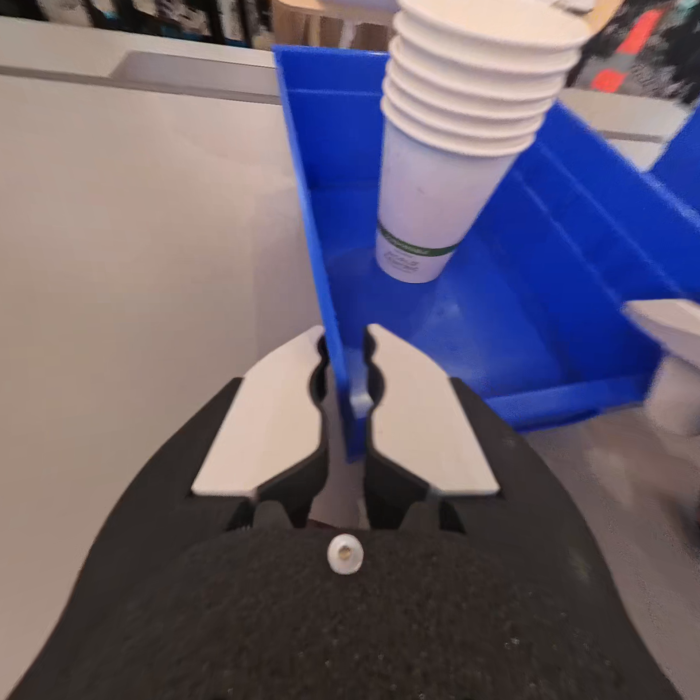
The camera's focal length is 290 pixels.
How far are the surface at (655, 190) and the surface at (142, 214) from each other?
~15in

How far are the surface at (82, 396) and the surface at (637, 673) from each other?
~10in

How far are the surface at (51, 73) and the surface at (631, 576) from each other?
~29in

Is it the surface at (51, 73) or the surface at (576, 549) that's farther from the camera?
the surface at (51, 73)

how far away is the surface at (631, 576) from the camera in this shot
~6in

